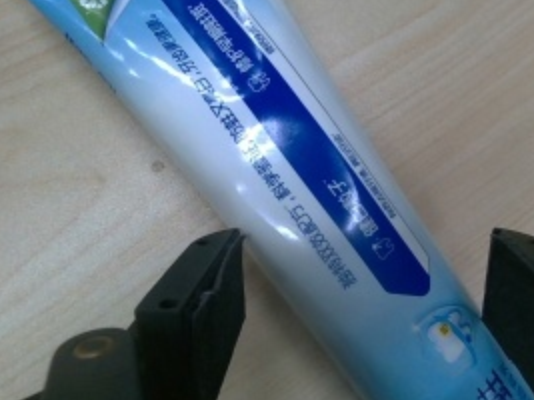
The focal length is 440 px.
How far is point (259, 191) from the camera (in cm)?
9.8
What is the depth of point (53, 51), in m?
0.11
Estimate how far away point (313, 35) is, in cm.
12.8
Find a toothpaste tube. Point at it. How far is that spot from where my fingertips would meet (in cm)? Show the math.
Where the fingertips would meet: at (361, 261), depth ≈ 11.4 cm
Toothpaste tube: at (205, 61), depth ≈ 9.8 cm
Forward = object depth - fingertip depth = 9.8 - 11.4 = -1.6 cm
Right of the fingertips ≈ -3.7 cm
Down from the fingertips ≈ -4.6 cm
Distance = √(forward² + right² + down²) = √((-1.6)² + (-3.7)² + (-4.6)²) = 6.1 cm
